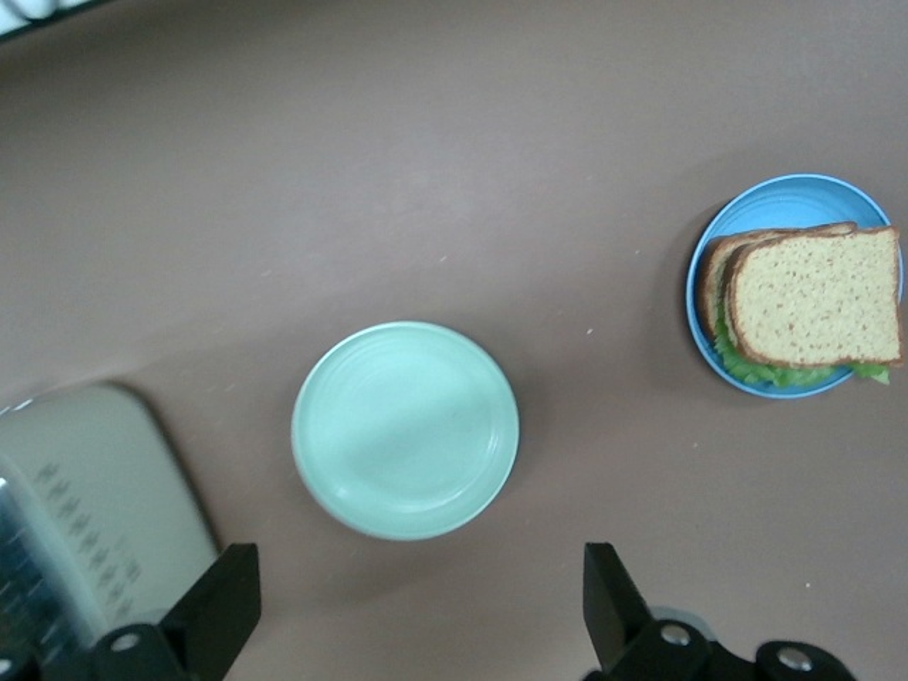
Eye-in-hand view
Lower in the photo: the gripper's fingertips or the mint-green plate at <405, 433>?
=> the gripper's fingertips
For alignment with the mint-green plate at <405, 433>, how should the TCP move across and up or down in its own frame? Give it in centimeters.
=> left 3.9; down 4.7
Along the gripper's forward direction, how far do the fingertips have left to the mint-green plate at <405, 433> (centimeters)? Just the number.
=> 33.7
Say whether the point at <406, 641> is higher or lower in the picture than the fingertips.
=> lower
